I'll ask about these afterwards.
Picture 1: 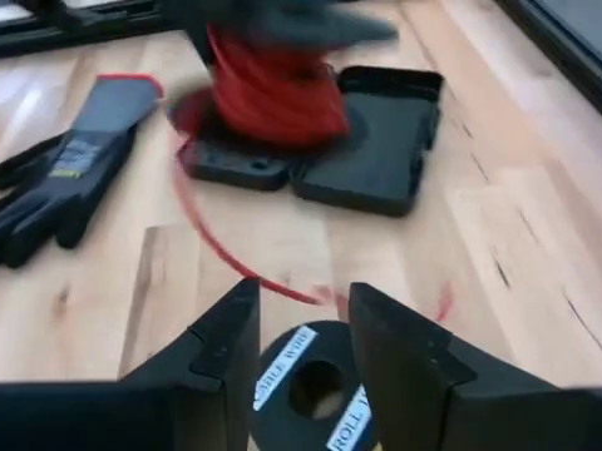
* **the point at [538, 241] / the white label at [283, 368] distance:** 18.3 cm
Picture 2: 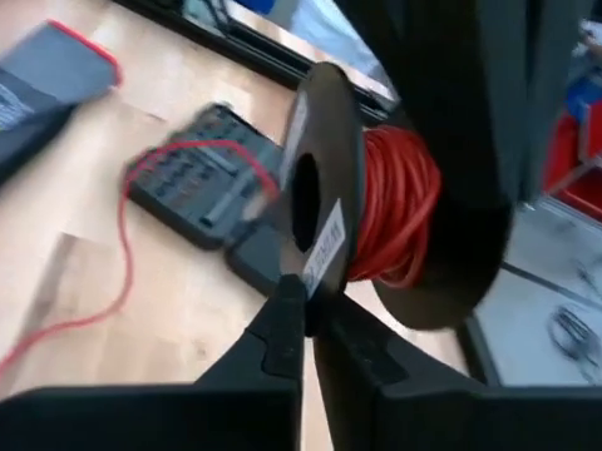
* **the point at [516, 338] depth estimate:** 199.6 cm
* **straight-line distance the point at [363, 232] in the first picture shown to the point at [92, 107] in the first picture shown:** 28.2 cm
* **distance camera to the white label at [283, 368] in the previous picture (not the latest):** 18.7 cm
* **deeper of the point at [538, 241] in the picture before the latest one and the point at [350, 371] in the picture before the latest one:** the point at [538, 241] in the picture before the latest one
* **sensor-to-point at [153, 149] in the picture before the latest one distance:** 35.5 cm
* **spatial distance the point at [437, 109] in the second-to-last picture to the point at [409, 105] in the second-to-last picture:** 3.1 cm
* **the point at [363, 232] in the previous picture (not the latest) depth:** 28.0 cm
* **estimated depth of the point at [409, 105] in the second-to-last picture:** 35.8 cm
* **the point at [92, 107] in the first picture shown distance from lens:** 37.2 cm
